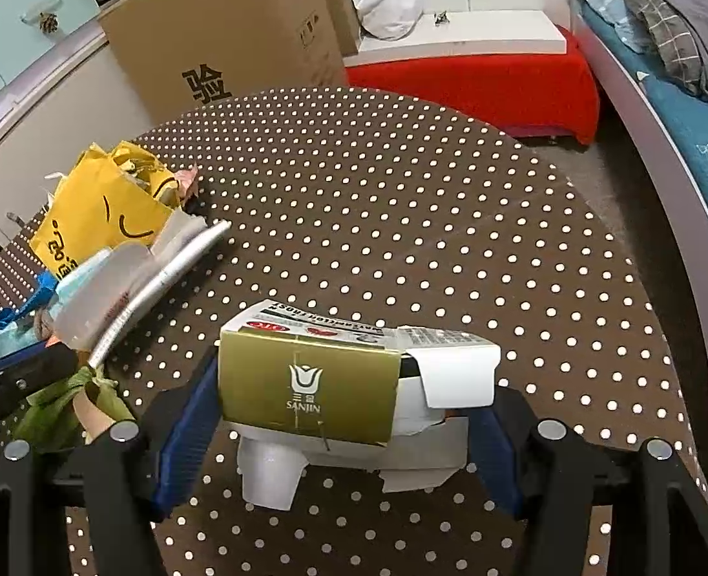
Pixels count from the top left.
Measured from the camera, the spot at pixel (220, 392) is 10.7 centimeters away.
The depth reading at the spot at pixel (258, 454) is 11.8 centimeters.
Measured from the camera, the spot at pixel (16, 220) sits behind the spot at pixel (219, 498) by 42.2 centimeters.
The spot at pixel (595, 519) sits 10.7 centimeters from the camera.
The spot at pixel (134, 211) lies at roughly 19.1 centimeters from the camera.
